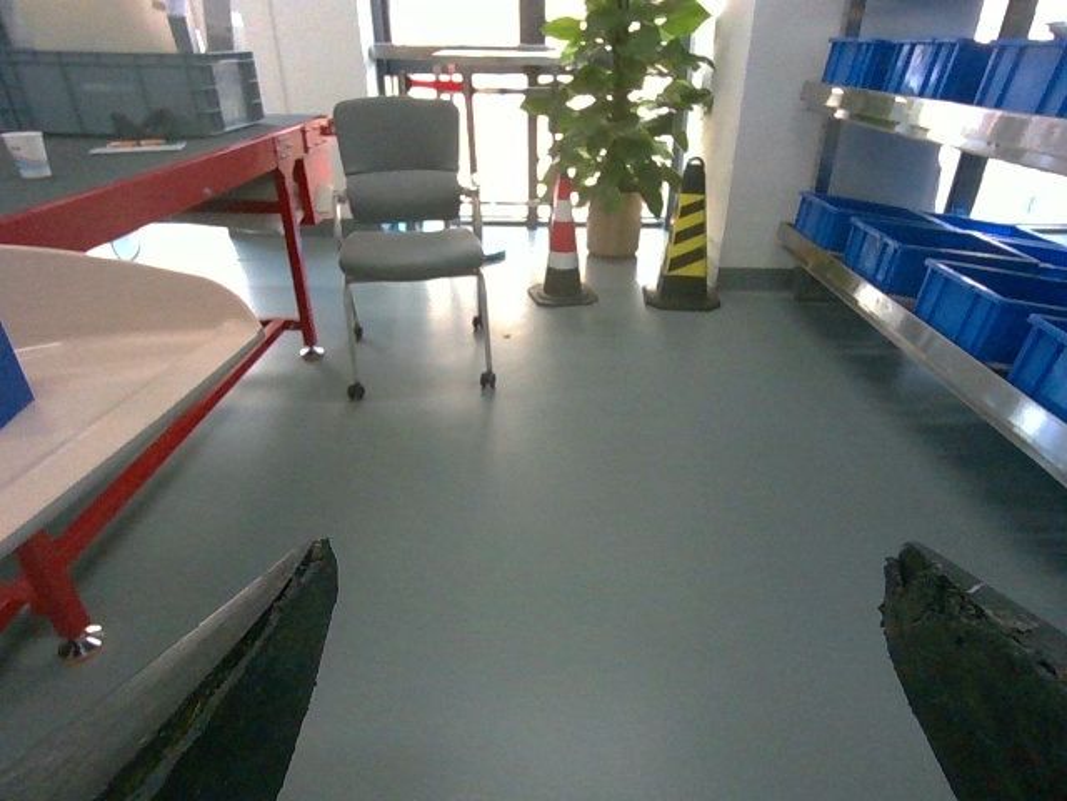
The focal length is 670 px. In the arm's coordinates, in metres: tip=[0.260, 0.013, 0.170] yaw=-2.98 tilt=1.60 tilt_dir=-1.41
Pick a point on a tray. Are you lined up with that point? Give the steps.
Tray: at (102, 361)
Where the gripper would land if lowered straight down: (586, 792)
Offset right in the image ≈ -0.221 m
Offset up in the image ≈ 0.209 m
Image right, in the arm's axes = (cos(yaw), sin(yaw)) = (cos(-2.98), sin(-2.98)) = (-0.987, -0.161)
Image up, in the arm's axes = (-sin(yaw), cos(yaw)) = (0.161, -0.987)
Move = offset right × image right + offset up × image up = -0.221 × (-0.987, -0.161) + 0.209 × (0.161, -0.987) = (0.252, -0.171) m
Goal = tip + move = (0.260, 0.013) + (0.252, -0.171) = (0.512, -0.158) m
Distance to move = √(0.252² + (-0.171)²) = 0.305 m
Lined up (within 0.02 m)? 0.305 ≥ 0.02, so no
